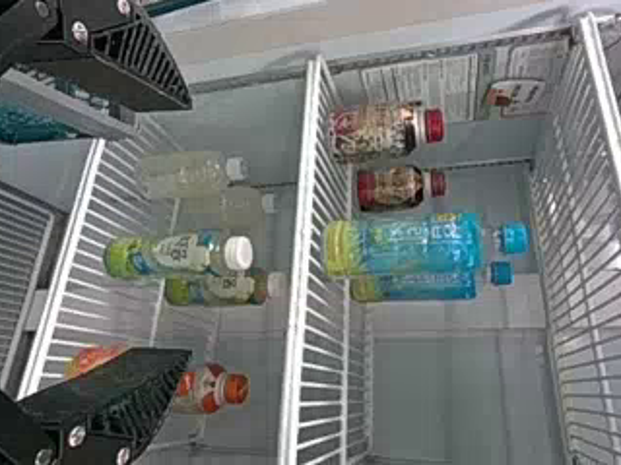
At what distance from the camera does the orange bottle at (216, 388) appear? (in cm)
The camera is separated from the orange bottle at (216, 388) by 57 centimetres.
How far is the orange bottle at (216, 388) from the spot at (598, 210)? (in cm)
The Euclidean distance from the orange bottle at (216, 388) to the spot at (598, 210) measures 50 centimetres.
Between the spot at (294, 140) and the spot at (490, 235), which is at greater depth?
Comparing the spot at (490, 235) and the spot at (294, 140), the more distant object is the spot at (294, 140).
From the spot at (294, 140), how far is the spot at (321, 18)? (in cm)
The estimated distance from the spot at (321, 18) to the spot at (294, 140) is 23 centimetres.
camera to the spot at (321, 18) longer than camera to the spot at (598, 210)? (yes/no)
Yes
what is distance of the spot at (68, 175) to the camera
(in cm)
Along the camera's viewing axis, the spot at (68, 175) is 84 centimetres out.
Which of the spot at (590, 159) and the spot at (181, 173) is at the greater distance from the camera?
Measured from the camera, the farther of the spot at (590, 159) and the spot at (181, 173) is the spot at (181, 173).
